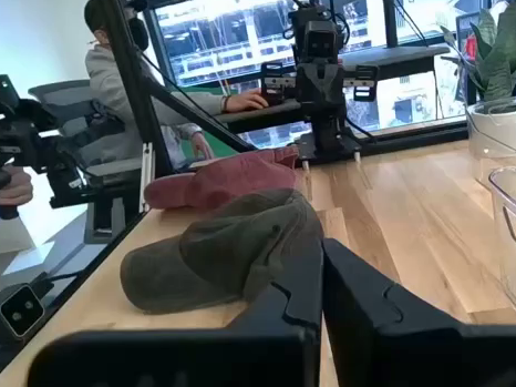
Input: Please estimate how far the hat at pixel (212,266) lies ahead of the gripper tips along its pointing axis. Answer in a sentence.
Output: The forward offset of the hat at pixel (212,266) from the gripper's fingertips along the tool axis is 23.7 cm.
Input: You're looking through the wrist camera. How would you move to aim straight at the hat at pixel (212,266)? Answer in a sentence.
Output: The end effector points straight at the hat at pixel (212,266) after shifting 9.5 cm left and 15.8 cm down.
